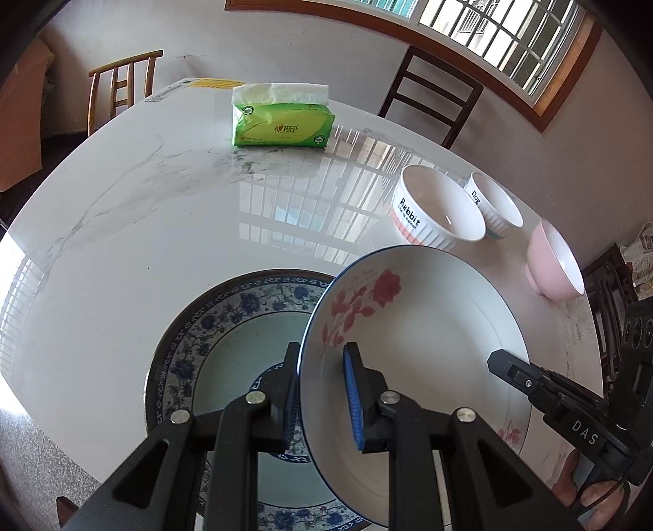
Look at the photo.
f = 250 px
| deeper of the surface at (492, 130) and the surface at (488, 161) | the surface at (488, 161) |
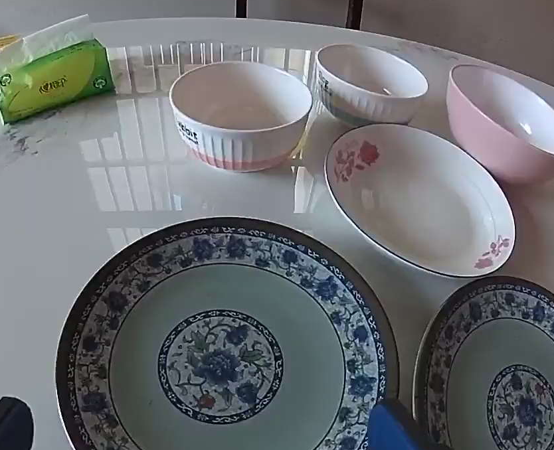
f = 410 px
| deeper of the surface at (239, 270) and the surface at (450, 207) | the surface at (450, 207) |
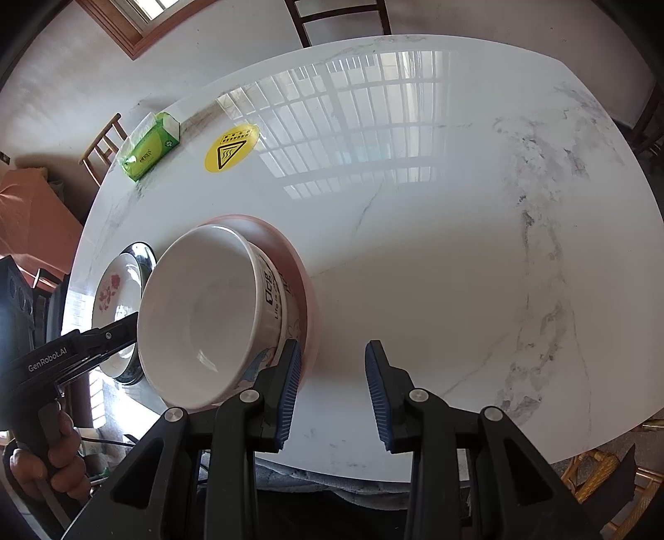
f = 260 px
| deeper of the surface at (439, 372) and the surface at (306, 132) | the surface at (306, 132) |
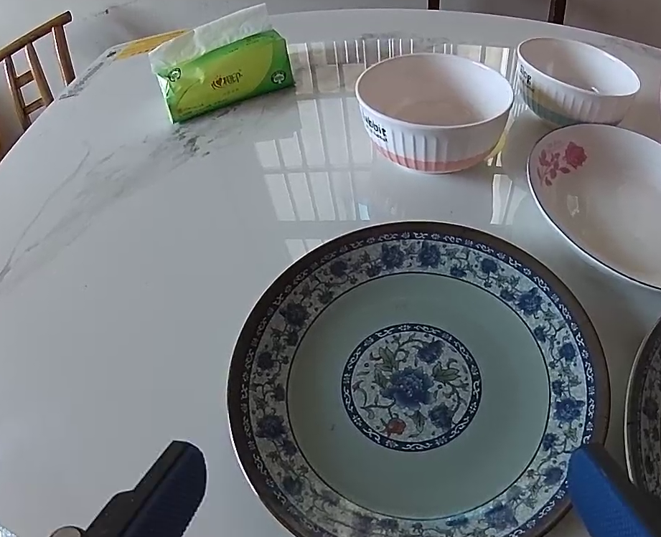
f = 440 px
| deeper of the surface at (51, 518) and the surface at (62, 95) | the surface at (62, 95) |
